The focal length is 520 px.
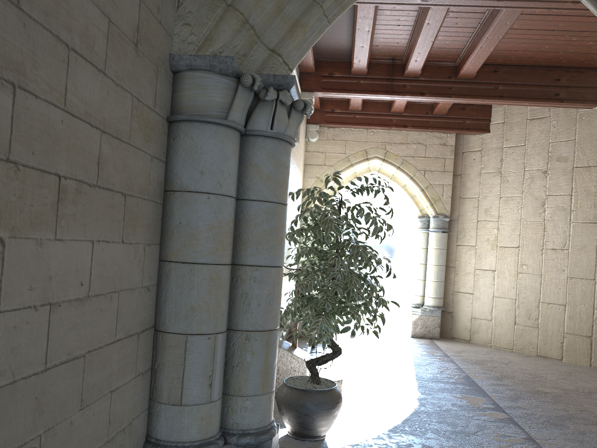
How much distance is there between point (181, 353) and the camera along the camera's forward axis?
1677 millimetres

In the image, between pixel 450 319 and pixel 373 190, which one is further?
pixel 450 319

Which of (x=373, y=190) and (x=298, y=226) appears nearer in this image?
(x=373, y=190)

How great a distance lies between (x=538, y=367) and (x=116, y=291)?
5.55 metres

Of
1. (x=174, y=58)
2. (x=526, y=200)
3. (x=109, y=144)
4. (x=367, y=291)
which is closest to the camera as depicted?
(x=109, y=144)

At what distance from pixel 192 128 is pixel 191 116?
39 mm

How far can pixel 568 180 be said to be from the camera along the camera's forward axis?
6353 millimetres

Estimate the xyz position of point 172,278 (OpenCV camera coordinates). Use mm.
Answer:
(-412, 99, 1686)

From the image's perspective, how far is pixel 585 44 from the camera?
5.07 meters

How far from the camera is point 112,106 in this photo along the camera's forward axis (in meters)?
1.31

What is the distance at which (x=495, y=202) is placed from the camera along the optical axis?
7.05m

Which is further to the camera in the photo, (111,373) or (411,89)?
(411,89)

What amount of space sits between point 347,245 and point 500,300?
185 inches

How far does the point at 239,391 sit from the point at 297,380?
1429 mm

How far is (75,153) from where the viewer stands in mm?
1150

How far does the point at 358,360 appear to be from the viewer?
18.0 ft

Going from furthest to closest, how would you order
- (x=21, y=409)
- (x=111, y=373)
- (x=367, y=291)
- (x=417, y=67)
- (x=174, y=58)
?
(x=417, y=67) → (x=367, y=291) → (x=174, y=58) → (x=111, y=373) → (x=21, y=409)

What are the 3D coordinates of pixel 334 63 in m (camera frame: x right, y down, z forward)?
(0.41, -2.10, 5.87)

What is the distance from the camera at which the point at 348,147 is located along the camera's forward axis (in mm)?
7465

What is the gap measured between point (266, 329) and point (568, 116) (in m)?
6.01

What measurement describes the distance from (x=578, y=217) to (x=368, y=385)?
144 inches

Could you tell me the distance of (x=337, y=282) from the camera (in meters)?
2.93

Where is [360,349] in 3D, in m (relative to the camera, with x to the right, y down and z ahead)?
(0.73, 1.20, 6.13)
